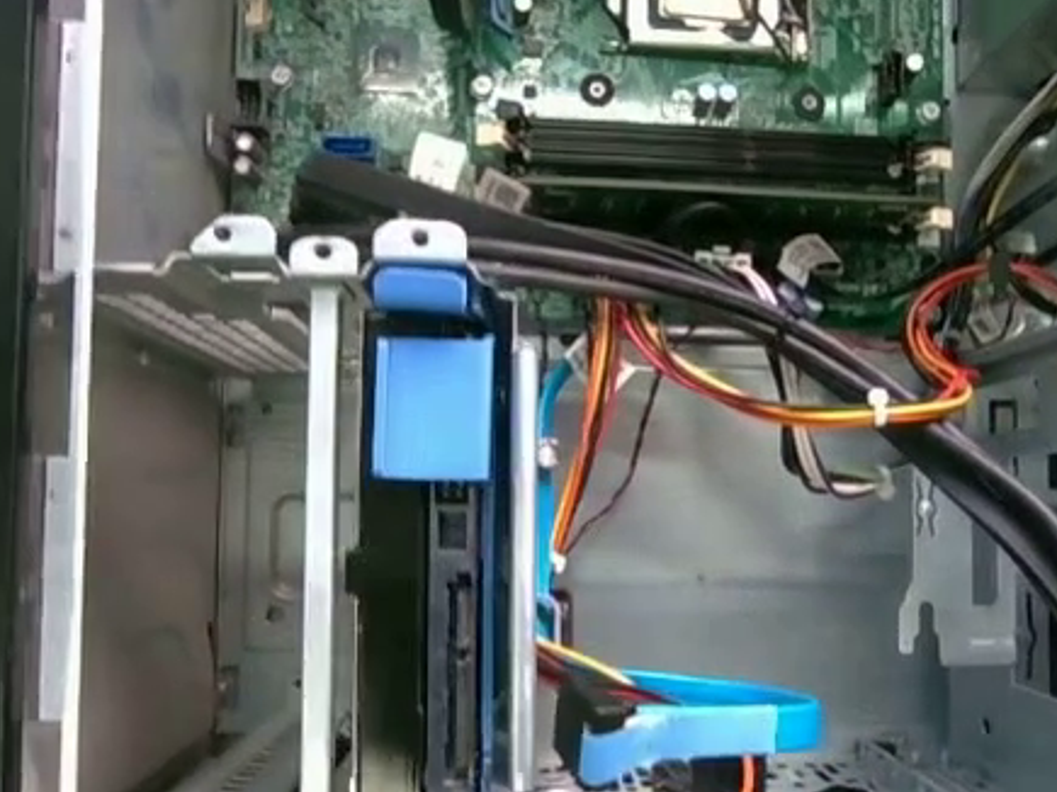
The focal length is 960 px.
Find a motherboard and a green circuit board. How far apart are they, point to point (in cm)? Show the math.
Motherboard: pixel (688, 61), depth ≈ 33.1 cm
Green circuit board: pixel (343, 47), depth ≈ 31.8 cm
Gap in the image plane ≈ 11.6 cm
Depth gap = 33.1 - 31.8 = 1.3 cm
Total distance = sqrt(gap in the image plane^2 + depth gap^2) = sqrt(11.6^2 + 1.3^2) = 11.7 cm
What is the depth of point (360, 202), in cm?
25.5
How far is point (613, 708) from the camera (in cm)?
14.6
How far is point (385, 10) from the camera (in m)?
0.321
